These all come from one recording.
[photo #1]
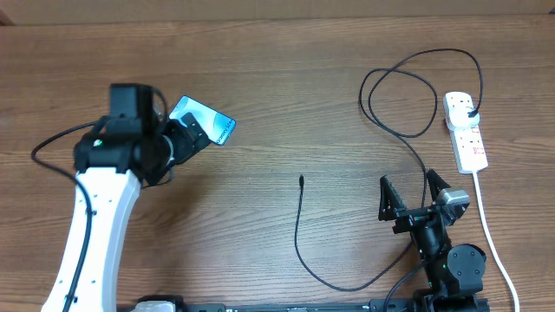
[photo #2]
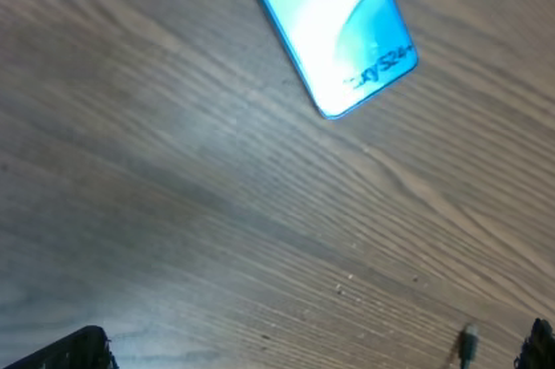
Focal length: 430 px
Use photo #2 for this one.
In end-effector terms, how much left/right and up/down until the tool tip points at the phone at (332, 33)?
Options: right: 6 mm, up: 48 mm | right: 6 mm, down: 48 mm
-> right: 6 mm, up: 48 mm
